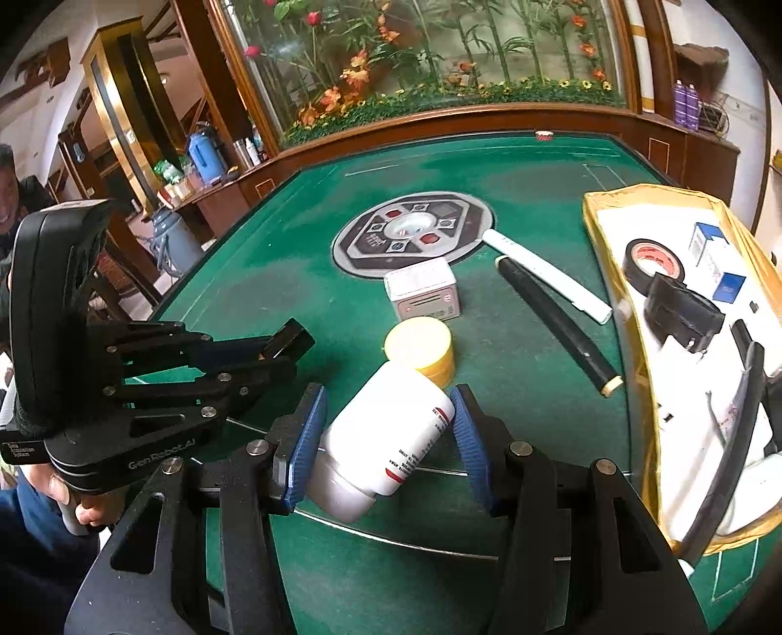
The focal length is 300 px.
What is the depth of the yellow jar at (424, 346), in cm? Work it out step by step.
Actual span ≈ 4.5 cm
Endpoints: (393, 328), (455, 363)
Span in pixels = sqrt((455 - 393)^2 + (363 - 328)^2) = 71 px
Depth = focal length * actual span / span in pixels = 300 * 4.5 / 71 = 19.0 cm
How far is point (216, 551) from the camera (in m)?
0.135
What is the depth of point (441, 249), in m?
0.292
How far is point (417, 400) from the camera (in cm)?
10.1
